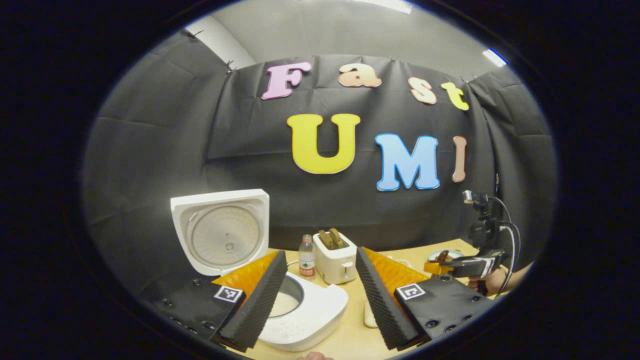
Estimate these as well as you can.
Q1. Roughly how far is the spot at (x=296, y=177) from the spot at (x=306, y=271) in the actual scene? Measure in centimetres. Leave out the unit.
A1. 49.6

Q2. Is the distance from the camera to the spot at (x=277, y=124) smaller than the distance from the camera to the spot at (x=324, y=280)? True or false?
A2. false

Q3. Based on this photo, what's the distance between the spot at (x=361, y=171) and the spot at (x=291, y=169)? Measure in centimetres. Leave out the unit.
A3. 34.8

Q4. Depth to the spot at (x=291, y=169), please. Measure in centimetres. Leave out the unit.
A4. 77.4

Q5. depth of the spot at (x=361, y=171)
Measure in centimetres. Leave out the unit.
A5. 76.4

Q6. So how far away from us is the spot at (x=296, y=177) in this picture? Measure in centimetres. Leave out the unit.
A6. 77.6

